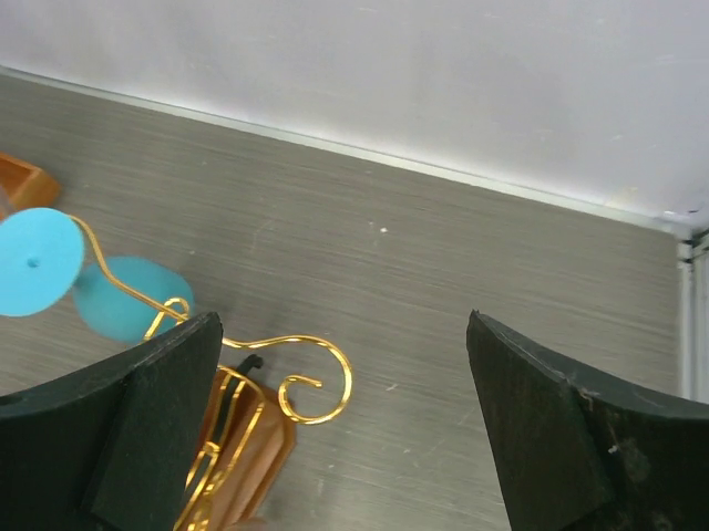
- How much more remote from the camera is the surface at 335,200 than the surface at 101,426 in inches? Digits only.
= 21.2
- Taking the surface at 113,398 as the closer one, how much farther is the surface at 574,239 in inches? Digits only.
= 20.1
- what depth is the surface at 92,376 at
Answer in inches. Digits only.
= 3.5
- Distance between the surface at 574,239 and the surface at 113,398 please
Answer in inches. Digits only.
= 24.6
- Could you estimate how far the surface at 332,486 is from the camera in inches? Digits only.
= 18.9
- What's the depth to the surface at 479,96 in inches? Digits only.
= 20.4
